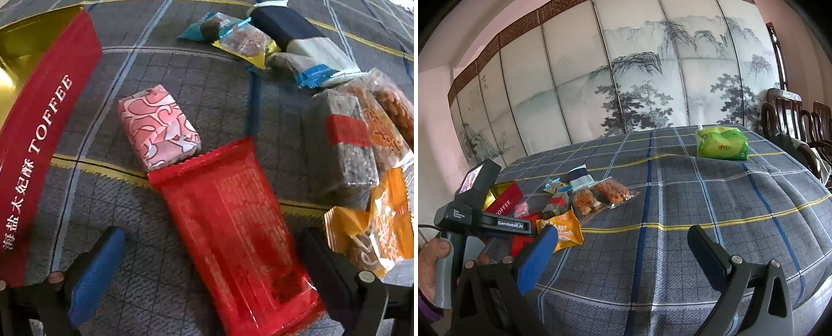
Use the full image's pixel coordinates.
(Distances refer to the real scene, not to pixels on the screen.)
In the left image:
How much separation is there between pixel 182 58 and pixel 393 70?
243 mm

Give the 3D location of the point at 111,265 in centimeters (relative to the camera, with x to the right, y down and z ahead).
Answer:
(-4.3, 4.4, 9.0)

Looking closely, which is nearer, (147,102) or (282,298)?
(282,298)

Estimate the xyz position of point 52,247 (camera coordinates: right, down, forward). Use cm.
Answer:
(-9.4, 4.8, 10.9)

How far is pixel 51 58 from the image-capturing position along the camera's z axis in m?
0.11

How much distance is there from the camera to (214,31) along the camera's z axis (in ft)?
0.50

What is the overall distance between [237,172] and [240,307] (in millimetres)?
67

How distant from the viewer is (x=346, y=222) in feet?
0.30

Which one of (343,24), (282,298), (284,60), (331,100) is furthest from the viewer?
(343,24)

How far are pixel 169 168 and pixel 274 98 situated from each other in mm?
91

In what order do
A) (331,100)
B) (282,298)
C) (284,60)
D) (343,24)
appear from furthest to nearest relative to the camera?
(343,24), (284,60), (331,100), (282,298)

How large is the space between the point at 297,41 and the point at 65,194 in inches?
8.19

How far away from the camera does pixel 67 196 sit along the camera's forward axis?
4.80 inches

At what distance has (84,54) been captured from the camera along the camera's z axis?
14.4cm

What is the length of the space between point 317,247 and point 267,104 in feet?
0.33

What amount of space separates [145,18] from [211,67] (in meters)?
0.11

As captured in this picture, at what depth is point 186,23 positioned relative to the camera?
18.8cm

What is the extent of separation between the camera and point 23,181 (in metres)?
0.10

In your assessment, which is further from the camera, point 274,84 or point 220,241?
point 274,84

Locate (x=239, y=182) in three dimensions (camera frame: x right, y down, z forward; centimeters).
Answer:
(1.7, 0.8, 11.5)

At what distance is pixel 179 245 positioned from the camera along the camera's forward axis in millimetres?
113

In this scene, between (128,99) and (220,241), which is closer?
(220,241)

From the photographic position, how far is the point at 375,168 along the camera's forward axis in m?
0.10
